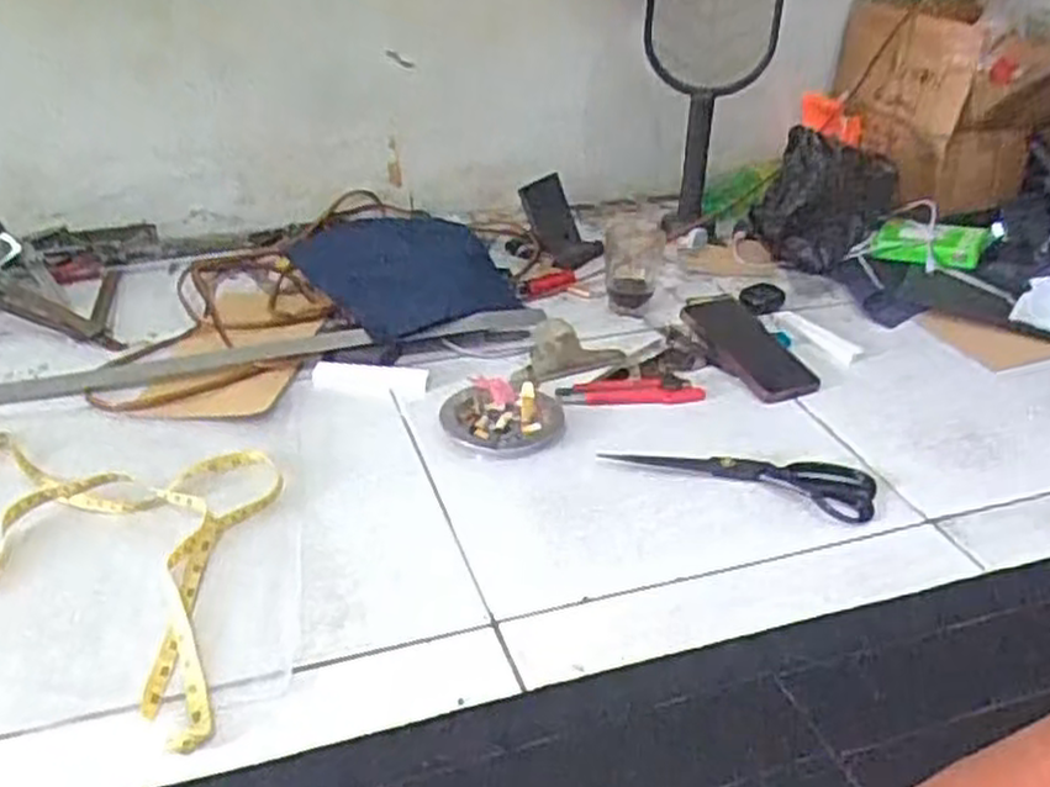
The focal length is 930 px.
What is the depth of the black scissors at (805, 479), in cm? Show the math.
Edge pixels: (604, 454), (865, 523)
True span parallel to the image plane: about 24.8 cm
Span in pixels = sqrt((865 - 604)^2 + (523 - 454)^2) = 270 px
Distance = focal length * true span / span in pixels = 930 * 24.8 / 270 = 85.4 cm
